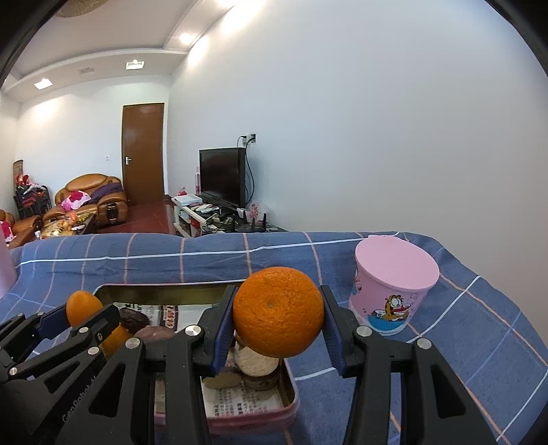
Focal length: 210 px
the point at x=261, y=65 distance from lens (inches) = 49
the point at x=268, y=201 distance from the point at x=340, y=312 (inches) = 57
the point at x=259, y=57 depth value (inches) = 48
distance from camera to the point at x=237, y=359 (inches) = 6
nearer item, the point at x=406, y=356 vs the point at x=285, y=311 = point at x=406, y=356
